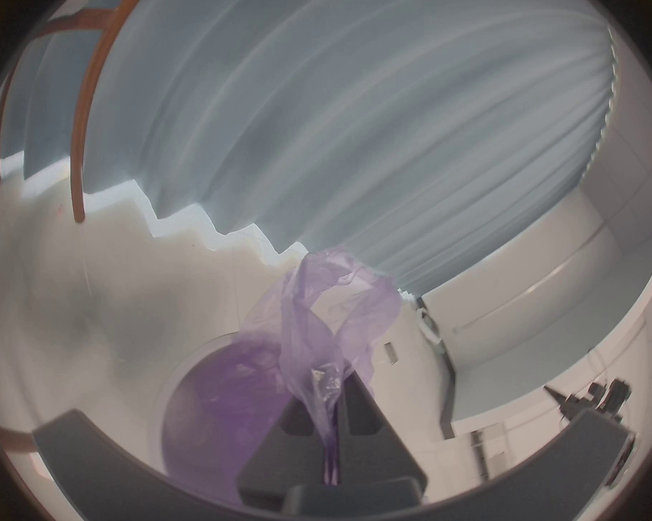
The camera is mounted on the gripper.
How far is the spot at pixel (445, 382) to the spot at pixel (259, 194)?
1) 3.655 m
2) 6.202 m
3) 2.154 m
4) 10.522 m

3

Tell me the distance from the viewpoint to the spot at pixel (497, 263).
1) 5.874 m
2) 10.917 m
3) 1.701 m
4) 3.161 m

3

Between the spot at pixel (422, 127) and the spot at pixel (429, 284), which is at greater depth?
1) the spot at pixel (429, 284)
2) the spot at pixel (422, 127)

1

